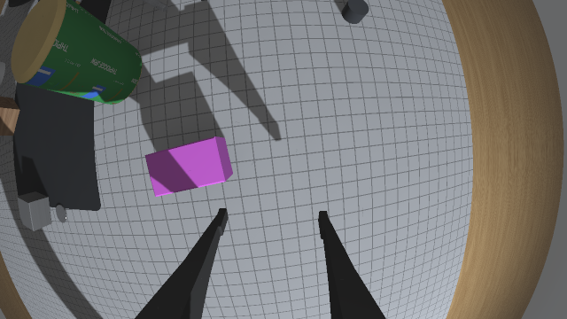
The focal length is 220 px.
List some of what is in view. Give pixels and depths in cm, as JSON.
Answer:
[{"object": "coin", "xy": [61, 213], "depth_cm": 17.5}, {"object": "block", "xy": [190, 166], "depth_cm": 14.9}, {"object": "cylinder", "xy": [354, 11], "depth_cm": 17.7}, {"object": "can", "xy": [76, 56], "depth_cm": 8.9}]

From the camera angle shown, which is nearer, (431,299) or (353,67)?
(353,67)

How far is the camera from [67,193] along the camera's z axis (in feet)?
0.58

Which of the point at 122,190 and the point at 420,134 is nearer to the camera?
the point at 122,190

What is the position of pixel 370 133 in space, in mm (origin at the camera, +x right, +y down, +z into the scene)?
(86, -26, 207)

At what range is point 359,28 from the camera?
0.20 m

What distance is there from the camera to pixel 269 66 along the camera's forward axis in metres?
0.19

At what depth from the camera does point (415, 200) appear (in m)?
0.22

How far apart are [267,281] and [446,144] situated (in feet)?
0.84

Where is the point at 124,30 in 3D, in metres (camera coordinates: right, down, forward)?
(-0.177, -0.143, 0.174)

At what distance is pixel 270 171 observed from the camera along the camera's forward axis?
0.657 feet

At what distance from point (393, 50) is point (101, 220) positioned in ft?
1.24

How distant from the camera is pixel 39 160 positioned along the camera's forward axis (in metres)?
0.17

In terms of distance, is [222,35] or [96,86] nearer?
[96,86]

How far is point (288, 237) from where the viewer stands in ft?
0.68

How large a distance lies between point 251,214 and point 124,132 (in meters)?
0.15

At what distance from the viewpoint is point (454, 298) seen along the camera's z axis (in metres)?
1.17

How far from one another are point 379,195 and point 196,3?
27.8 cm
